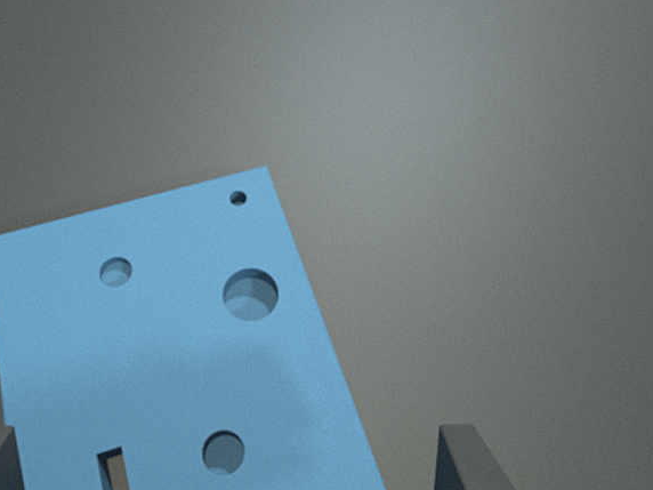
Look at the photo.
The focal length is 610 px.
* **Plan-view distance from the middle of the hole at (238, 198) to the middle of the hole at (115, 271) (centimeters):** 4
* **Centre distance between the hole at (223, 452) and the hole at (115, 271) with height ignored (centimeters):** 5
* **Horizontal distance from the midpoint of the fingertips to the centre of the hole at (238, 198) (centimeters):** 7
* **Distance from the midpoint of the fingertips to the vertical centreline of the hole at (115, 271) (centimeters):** 6
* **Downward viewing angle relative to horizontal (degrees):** 64
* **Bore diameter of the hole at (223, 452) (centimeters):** 1
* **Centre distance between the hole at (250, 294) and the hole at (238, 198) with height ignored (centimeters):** 3
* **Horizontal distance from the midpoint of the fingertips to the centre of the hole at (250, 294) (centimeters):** 4
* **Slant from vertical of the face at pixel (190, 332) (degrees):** 90
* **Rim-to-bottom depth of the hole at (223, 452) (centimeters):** 1
